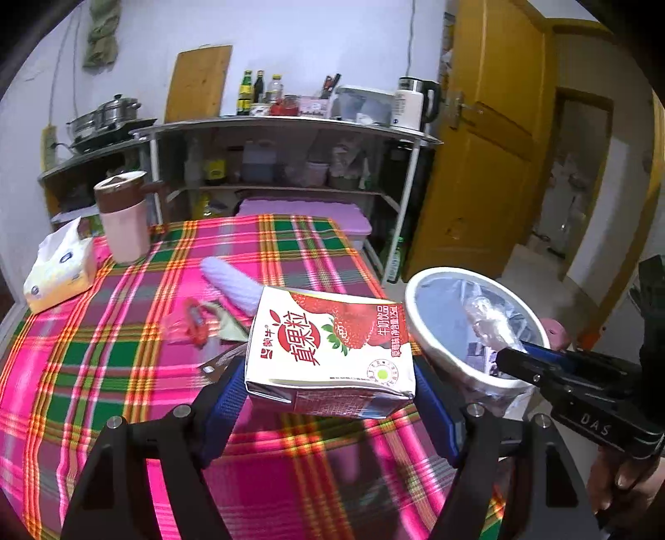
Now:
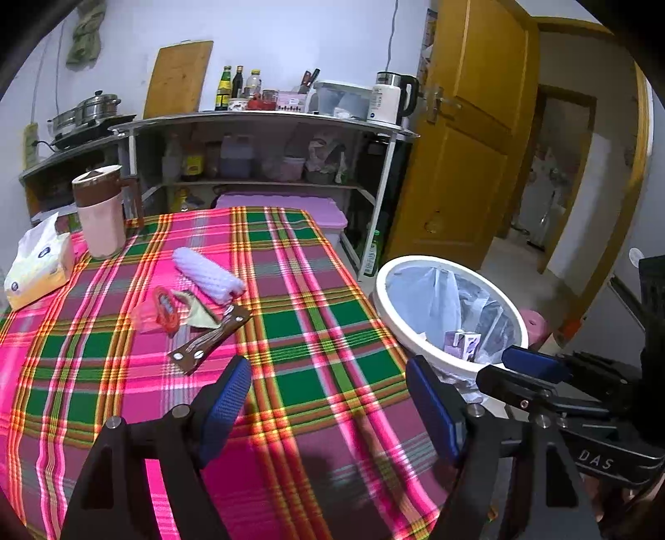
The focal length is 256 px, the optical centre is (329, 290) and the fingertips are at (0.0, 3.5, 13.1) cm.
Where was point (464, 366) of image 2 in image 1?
[490, 380]
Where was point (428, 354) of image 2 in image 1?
[456, 368]
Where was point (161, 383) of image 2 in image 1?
[190, 396]
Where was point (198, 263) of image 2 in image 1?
[227, 273]
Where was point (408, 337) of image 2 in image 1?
[435, 350]
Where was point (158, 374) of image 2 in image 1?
[187, 386]
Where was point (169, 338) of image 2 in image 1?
[198, 349]
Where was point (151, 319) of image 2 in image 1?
[179, 330]
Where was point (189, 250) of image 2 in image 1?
[217, 259]
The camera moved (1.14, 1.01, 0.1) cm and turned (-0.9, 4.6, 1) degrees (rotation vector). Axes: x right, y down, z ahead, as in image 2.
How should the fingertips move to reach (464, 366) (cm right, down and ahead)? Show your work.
In image 1: (490, 380)
Lens distortion: too large to triangulate
Depth by eye ≈ 23.1 cm
Right of the camera ≈ 14.0 cm
Down from the camera ≈ 7.8 cm
Offset = (right, down, depth) − fingertips = (14.0, 7.8, 23.1) − (0.0, 3.5, 13.1) = (14.0, 4.3, 10.0) cm
Between the fingers? no
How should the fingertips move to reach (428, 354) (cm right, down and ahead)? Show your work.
In image 1: (456, 368)
Lens distortion: too large to triangulate
Depth by eye ≈ 24.2 cm
Right of the camera ≈ 10.0 cm
Down from the camera ≈ 6.5 cm
Offset = (right, down, depth) − fingertips = (10.0, 6.5, 24.2) − (0.0, 3.5, 13.1) = (10.0, 3.0, 11.1) cm
Between the fingers? no
